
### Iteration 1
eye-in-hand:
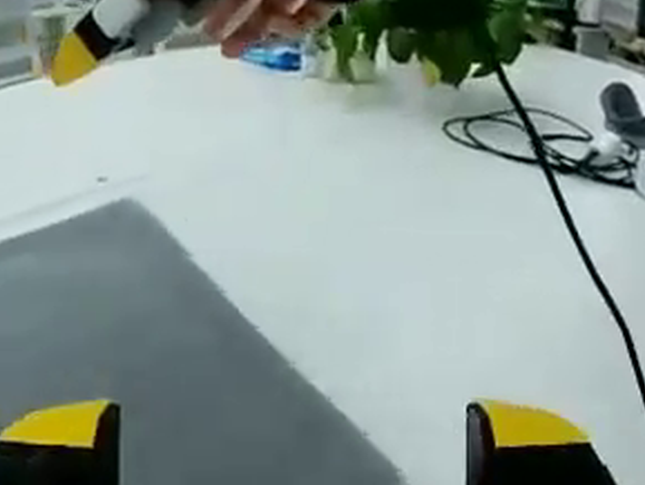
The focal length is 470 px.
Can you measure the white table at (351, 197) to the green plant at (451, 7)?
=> 0.365 meters
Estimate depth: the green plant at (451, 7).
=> 0.621 meters
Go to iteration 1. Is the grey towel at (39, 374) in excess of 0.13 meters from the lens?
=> yes

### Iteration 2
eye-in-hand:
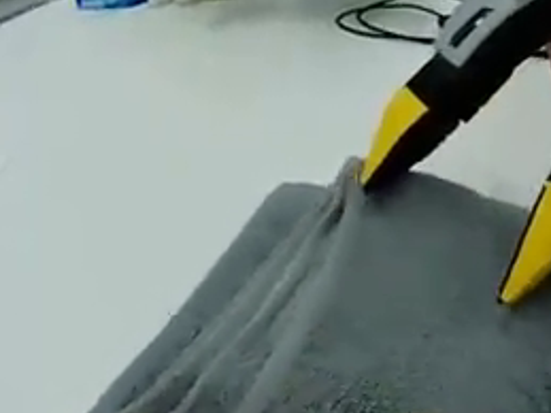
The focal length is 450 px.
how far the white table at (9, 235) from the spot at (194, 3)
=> 0.551 meters
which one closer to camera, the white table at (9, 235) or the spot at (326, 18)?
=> the white table at (9, 235)

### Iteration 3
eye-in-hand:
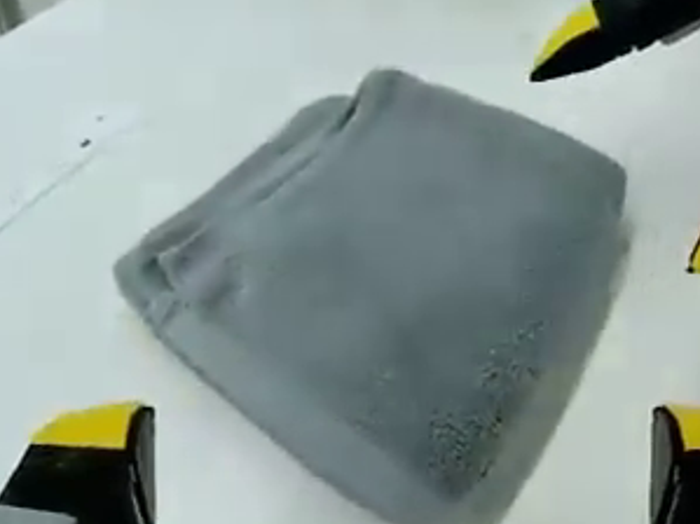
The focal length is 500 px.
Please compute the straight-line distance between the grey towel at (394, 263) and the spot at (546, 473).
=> 0.100 meters
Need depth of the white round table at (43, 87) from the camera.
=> 0.459 meters
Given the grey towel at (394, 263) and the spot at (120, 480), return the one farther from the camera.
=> the grey towel at (394, 263)
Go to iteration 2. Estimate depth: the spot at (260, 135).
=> 0.338 meters
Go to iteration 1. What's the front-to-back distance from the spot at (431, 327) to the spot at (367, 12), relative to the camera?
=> 0.333 meters
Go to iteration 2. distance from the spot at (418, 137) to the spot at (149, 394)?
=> 0.157 meters
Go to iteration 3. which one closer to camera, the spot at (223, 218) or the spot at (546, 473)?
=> the spot at (546, 473)
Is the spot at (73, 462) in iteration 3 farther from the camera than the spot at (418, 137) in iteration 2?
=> no
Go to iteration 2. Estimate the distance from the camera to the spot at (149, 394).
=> 0.147 meters
